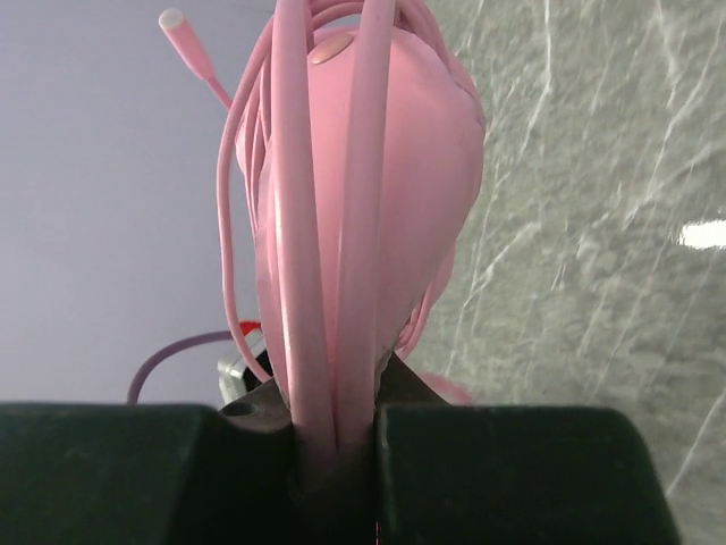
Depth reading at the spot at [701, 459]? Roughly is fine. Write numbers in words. Twenty-eight centimetres.
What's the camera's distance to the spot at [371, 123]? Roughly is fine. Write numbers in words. Eight centimetres.
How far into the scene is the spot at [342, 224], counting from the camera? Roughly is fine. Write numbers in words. Seven centimetres.
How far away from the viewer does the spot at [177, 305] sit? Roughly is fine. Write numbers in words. Seventy-seven centimetres.
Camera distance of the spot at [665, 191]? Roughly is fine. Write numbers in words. Thirty-one centimetres.
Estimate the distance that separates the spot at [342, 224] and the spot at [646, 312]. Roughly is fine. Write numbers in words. Thirty-two centimetres.
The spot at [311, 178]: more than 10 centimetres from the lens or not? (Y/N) N.
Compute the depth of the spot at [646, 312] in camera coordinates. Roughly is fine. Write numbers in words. Thirty-two centimetres.
